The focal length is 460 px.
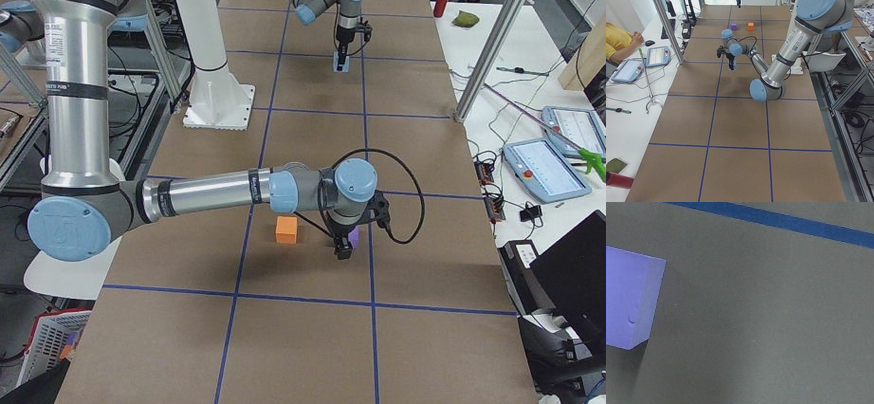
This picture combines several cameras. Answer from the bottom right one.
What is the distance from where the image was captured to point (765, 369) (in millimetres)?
343

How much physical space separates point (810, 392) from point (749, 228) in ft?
0.41

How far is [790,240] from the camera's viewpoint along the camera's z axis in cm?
33.8

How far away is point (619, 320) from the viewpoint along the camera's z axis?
0.927 ft

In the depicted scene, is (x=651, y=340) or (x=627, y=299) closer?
(x=627, y=299)

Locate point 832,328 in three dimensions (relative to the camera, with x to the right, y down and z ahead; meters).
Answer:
(0.065, 0.018, 0.341)

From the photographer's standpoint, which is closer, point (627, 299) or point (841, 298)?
point (627, 299)

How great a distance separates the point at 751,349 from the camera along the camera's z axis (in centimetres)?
34.3

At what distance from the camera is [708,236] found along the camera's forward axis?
0.34 metres

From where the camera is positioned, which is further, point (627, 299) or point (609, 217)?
point (609, 217)

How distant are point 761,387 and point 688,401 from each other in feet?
0.18

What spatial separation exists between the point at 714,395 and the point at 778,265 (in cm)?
10.7

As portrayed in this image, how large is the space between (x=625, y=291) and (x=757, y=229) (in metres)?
0.11

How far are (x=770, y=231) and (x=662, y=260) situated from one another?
0.08 m

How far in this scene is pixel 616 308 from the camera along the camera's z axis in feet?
0.93

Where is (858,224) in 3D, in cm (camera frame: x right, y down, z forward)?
(8.2, -5.5, 33.7)

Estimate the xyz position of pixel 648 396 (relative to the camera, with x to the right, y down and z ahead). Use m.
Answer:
(-0.070, 0.071, 0.346)

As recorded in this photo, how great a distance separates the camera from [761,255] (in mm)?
339

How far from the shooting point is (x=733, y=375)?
1.129 feet

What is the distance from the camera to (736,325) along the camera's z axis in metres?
0.34

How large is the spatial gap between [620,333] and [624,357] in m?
0.07
